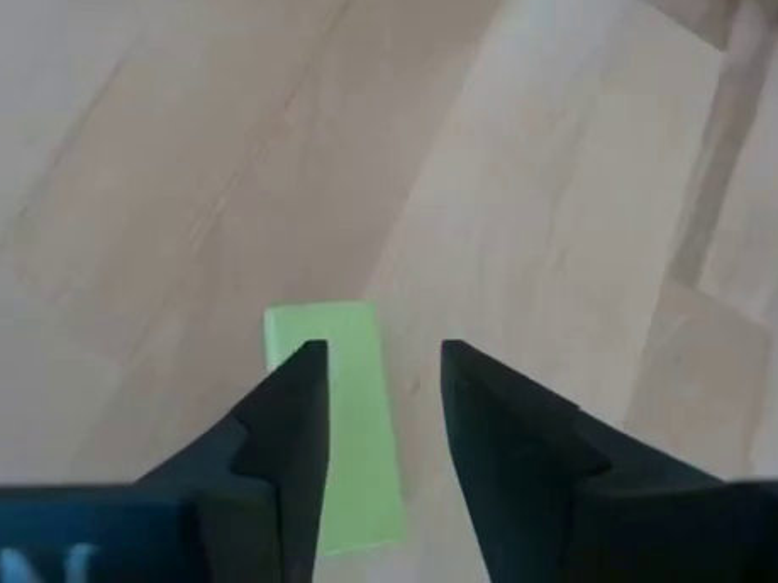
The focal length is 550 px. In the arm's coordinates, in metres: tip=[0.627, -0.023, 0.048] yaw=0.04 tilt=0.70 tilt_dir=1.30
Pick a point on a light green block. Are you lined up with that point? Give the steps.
Light green block: at (355, 456)
Going straight down, the gripper lands at: (338, 390)
Offset right in the image ≈ 0.005 m
Offset up in the image ≈ -0.017 m
Image right, in the arm's axes = (cos(yaw), sin(yaw)) = (cos(0.04), sin(0.04)) = (0.999, 0.040)
Image up, in the arm's axes = (-sin(yaw), cos(yaw)) = (-0.040, 0.999)
Move = offset right * image right + offset up * image up = 0.005 * (0.999, 0.040) + (-0.017) * (-0.040, 0.999) = (0.006, -0.017) m
Goal = tip + move = (0.627, -0.023) + (0.006, -0.017) = (0.633, -0.040) m
Length of the move = sqrt(0.006^2 + (-0.017)^2) = 0.018 m
Lined up (within 0.02 m)? 0.018 < 0.02, so yes
